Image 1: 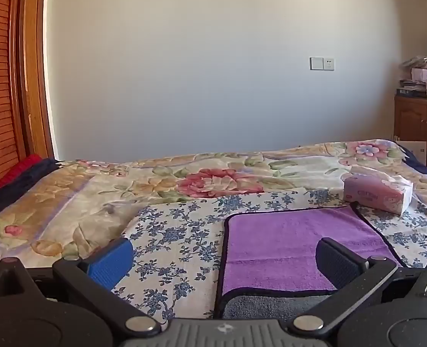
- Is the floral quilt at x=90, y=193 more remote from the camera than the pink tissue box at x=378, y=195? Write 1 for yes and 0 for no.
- 1
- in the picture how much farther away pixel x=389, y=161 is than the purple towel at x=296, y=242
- 46.9 centimeters
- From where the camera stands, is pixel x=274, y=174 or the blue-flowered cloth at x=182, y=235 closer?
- the blue-flowered cloth at x=182, y=235
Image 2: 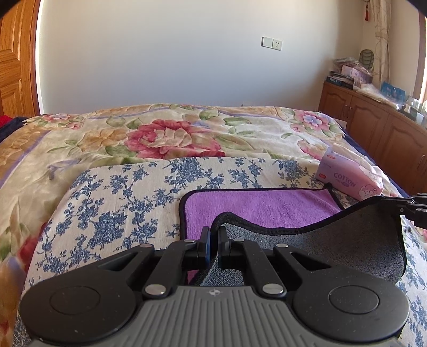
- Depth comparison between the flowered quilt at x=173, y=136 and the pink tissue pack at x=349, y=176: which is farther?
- the flowered quilt
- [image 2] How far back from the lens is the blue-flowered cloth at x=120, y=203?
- 28.2 centimeters
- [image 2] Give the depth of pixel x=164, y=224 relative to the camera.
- 25.7 centimeters
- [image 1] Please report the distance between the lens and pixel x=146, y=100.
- 181.2 centimeters
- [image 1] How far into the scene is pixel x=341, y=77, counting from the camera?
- 171.8 centimeters
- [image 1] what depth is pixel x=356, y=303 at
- 6.4 centimeters
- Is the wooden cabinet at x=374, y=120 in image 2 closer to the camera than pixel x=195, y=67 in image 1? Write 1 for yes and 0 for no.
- 1
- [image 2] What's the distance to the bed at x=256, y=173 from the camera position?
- 39.2 centimeters
